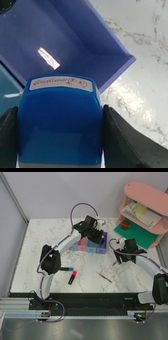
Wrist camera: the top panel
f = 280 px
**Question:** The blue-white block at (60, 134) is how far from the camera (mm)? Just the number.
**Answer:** 132

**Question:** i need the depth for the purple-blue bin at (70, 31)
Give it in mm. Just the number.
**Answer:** 266

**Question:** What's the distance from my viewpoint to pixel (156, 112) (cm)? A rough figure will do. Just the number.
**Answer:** 31

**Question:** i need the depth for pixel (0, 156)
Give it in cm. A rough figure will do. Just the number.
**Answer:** 9

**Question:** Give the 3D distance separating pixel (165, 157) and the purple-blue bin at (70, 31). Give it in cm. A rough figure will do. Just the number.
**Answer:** 20

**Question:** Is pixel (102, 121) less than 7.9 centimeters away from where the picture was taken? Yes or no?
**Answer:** No.

